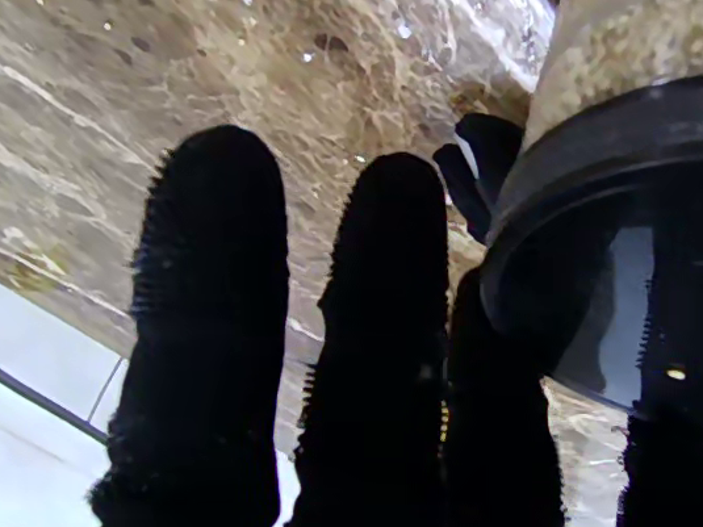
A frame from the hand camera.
[request] The point at (597,176) nearer to the lens than the point at (611,355)? True or false?
[reply] true
[request] The point at (159,40) nearer to the lens than the point at (593,338)? True or false?
[reply] false
[request] The point at (298,8) nearer to the lens than the point at (95,354)? True or false?
[reply] true
[request] Estimate how far from the lens the point at (206,461) is. (Unit: cm) No need to be exact.
[reply] 9
